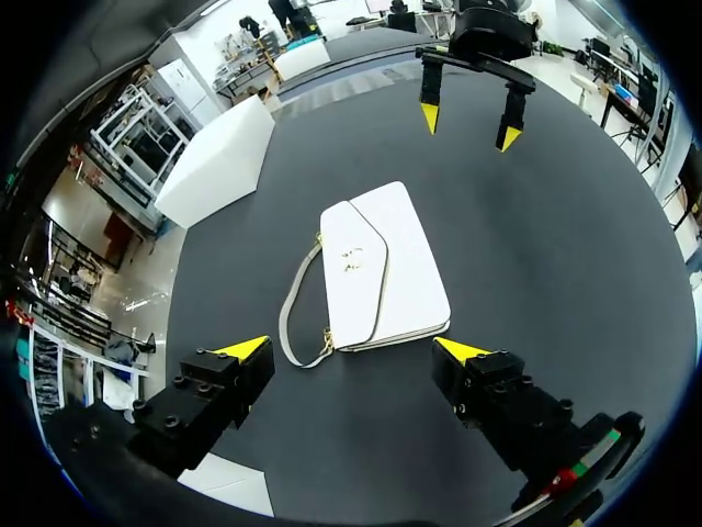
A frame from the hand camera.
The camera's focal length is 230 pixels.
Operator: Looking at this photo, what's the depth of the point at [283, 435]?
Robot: The depth of the point at [283, 435] is 25.5 cm.
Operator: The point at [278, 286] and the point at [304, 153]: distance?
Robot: The straight-line distance between the point at [278, 286] and the point at [304, 153] is 35.4 cm.
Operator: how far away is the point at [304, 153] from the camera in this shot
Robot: Measured from the camera, the point at [304, 153] is 53.5 cm away.
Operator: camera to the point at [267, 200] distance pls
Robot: The point at [267, 200] lies at roughly 49.2 cm from the camera.
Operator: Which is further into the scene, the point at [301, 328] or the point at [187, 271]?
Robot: Of the point at [301, 328] and the point at [187, 271], the more remote from the camera is the point at [187, 271].
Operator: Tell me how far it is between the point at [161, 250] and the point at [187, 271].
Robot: The direct distance between the point at [161, 250] and the point at [187, 271] works out to 276.5 cm.
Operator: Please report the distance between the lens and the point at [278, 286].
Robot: The depth of the point at [278, 286] is 37.3 cm.
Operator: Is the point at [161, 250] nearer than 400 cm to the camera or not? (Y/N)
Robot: Y
